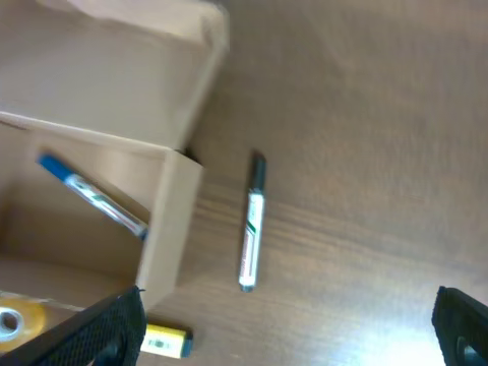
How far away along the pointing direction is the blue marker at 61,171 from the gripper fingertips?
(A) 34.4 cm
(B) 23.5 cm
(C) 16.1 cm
B

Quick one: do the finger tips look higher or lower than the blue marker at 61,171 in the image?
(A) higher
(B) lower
B

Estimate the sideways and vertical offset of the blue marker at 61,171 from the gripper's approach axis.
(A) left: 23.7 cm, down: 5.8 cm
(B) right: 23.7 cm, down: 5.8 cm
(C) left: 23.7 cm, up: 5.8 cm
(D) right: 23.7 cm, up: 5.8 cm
A

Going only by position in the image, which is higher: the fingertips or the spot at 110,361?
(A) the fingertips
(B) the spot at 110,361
A

